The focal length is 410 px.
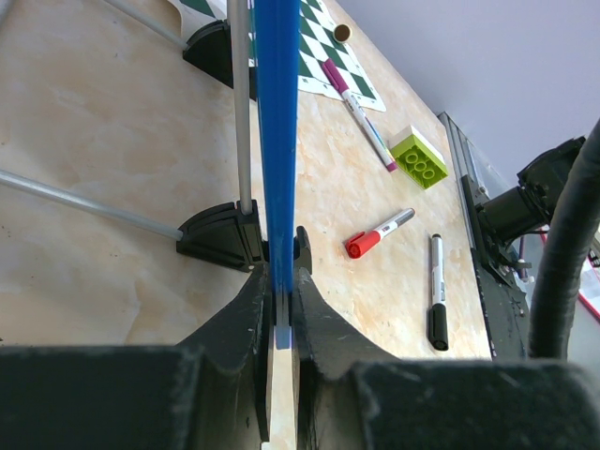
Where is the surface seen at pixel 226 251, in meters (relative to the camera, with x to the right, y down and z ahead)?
(-0.035, 0.013, 0.191)

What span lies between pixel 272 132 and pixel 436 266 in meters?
0.340

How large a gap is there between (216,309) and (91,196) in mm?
103

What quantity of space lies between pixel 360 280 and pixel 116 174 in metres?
0.177

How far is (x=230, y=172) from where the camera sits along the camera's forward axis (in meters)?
0.243

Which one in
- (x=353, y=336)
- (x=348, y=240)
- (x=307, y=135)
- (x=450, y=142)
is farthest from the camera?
(x=450, y=142)

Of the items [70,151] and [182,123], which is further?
[182,123]

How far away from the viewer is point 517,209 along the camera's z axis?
52.7cm

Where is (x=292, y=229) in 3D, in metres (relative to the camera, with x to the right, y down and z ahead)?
(-0.002, 0.001, 0.095)

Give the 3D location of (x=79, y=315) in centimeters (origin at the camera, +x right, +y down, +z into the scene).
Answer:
(-8.0, 3.3, 14.2)

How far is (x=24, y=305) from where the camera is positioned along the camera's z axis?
0.131 m

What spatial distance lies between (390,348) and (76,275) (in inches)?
4.86

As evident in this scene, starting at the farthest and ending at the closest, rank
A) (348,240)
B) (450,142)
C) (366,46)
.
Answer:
(450,142) → (366,46) → (348,240)

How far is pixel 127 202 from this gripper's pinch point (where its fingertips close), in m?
0.083

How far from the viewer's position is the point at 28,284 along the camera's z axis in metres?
0.135

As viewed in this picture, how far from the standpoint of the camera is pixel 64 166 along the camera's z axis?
6.50 inches

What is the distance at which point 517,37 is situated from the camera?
2.292ft

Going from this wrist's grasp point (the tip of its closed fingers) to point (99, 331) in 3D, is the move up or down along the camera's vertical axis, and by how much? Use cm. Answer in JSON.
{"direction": "down", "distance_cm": 2.0}

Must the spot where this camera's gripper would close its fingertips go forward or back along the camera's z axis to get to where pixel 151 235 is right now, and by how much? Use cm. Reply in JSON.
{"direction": "forward", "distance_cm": 3.2}

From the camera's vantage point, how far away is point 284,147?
0.240 ft

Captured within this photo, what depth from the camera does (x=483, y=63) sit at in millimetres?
733

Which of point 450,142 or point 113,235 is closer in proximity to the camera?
point 113,235

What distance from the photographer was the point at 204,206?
0.214 m

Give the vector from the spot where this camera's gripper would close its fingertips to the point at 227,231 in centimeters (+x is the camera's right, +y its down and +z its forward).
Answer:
(-2.5, -1.7, 3.1)

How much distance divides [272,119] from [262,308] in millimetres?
52

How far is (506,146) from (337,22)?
1.509ft

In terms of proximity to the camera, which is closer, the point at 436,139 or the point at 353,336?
the point at 353,336
